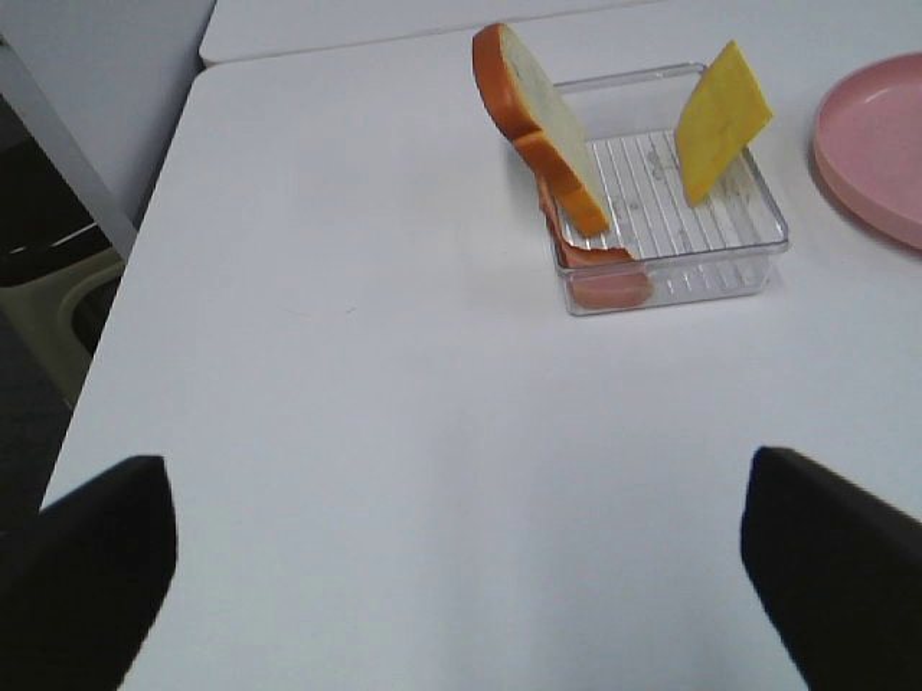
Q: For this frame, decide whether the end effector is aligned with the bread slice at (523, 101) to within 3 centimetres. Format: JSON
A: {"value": false}
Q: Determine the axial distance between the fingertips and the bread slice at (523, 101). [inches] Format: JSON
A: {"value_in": 12.5}
